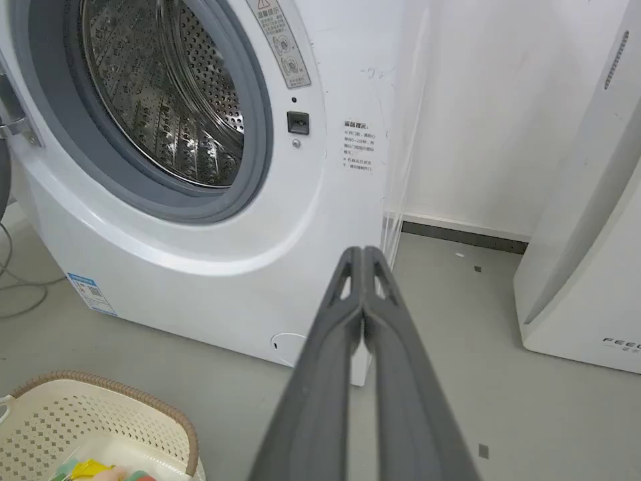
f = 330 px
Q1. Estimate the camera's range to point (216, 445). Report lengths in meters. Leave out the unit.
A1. 0.552

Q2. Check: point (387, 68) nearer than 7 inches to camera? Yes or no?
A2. no

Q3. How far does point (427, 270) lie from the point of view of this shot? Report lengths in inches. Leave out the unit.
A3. 33.8

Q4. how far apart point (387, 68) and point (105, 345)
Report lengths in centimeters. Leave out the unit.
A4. 76.5

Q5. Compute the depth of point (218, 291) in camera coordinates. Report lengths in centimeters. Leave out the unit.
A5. 54.1

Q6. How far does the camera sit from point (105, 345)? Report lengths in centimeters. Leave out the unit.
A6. 72.2

